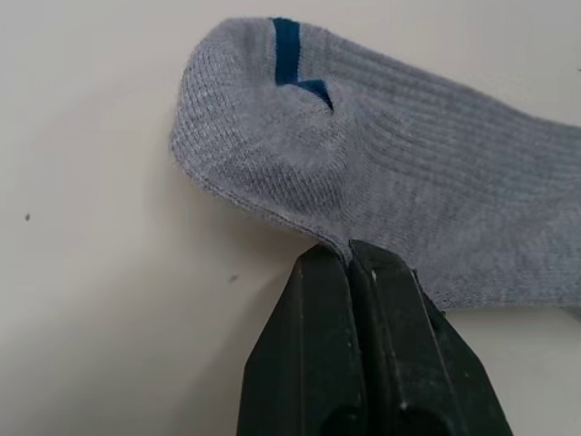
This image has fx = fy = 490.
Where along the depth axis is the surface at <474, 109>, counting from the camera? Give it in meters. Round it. 0.13
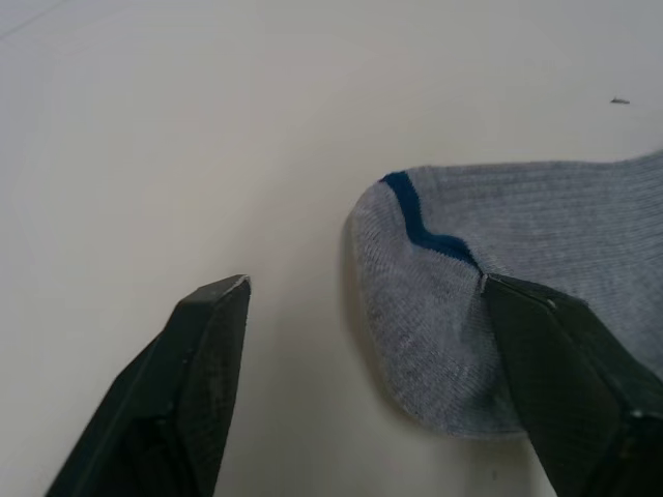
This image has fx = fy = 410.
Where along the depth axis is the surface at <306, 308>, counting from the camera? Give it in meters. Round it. 0.11
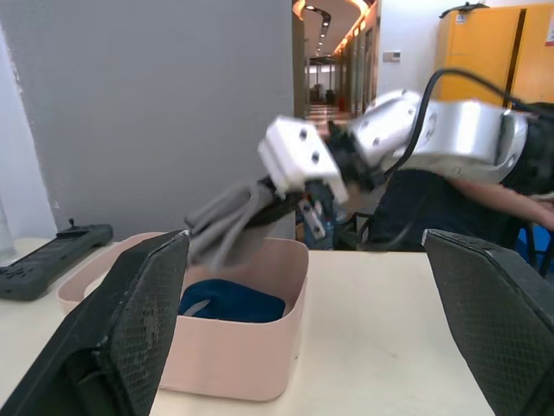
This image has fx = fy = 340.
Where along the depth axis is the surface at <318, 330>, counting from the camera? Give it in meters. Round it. 0.40
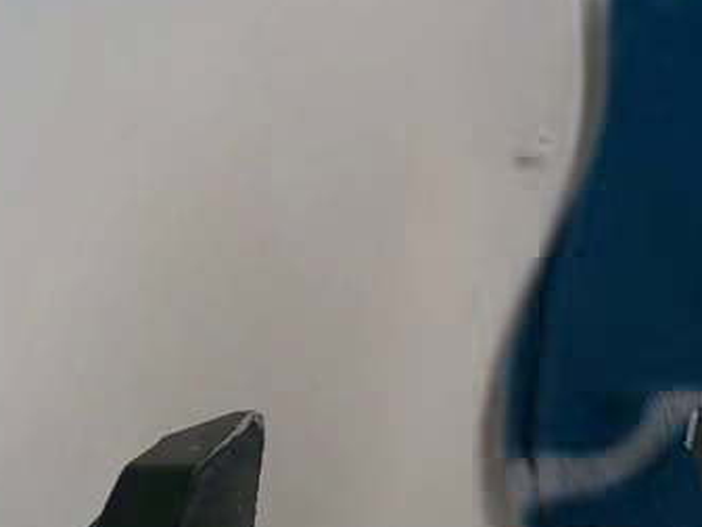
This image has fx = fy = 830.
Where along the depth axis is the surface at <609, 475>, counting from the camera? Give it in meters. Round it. 0.14
